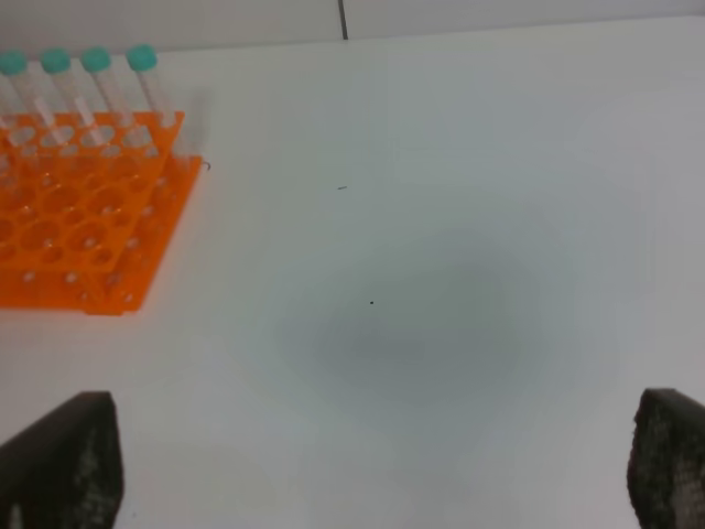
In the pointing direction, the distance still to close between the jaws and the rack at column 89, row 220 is 354 millimeters.
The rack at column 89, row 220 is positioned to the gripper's left.
